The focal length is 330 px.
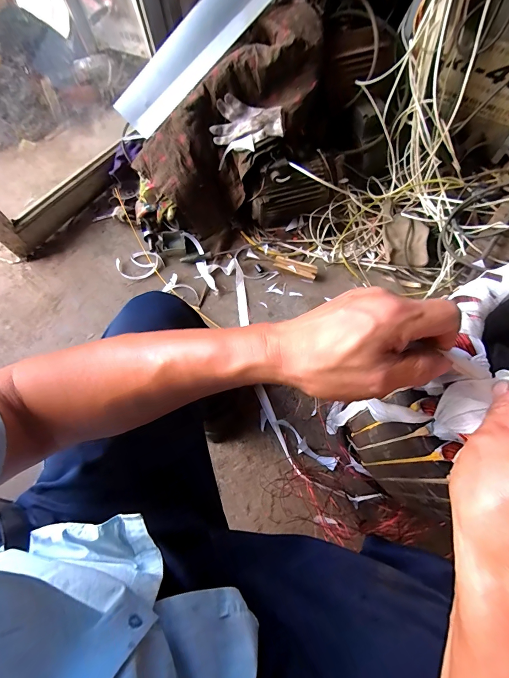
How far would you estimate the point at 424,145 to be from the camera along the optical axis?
0.927m

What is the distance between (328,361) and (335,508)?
686mm

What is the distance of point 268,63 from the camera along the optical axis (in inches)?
31.72

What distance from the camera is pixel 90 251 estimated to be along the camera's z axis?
106.1cm

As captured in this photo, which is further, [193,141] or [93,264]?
[93,264]

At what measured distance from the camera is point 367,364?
0.199m

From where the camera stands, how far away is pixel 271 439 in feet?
2.728

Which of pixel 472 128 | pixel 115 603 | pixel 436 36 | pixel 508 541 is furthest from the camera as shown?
pixel 472 128

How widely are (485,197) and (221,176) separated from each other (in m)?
0.726

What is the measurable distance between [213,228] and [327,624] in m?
0.953

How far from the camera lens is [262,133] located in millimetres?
836

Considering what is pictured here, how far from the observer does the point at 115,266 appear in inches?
39.72

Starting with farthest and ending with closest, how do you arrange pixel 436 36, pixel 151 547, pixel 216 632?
pixel 436 36 > pixel 151 547 > pixel 216 632

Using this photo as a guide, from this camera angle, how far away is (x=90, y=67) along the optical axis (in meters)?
1.249

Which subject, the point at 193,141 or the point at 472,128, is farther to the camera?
the point at 472,128

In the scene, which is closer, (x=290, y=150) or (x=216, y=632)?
(x=216, y=632)

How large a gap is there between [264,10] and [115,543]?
1.184m

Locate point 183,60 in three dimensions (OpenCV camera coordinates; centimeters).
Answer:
(-17.9, -70.4, 80.4)

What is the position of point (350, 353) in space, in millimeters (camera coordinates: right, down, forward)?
(59, 9, 200)

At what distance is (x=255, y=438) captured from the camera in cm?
83.5

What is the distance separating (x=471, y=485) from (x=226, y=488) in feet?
2.235

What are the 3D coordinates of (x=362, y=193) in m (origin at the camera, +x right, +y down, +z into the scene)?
(0.334, -0.453, 1.001)

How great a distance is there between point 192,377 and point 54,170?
143.0 centimetres
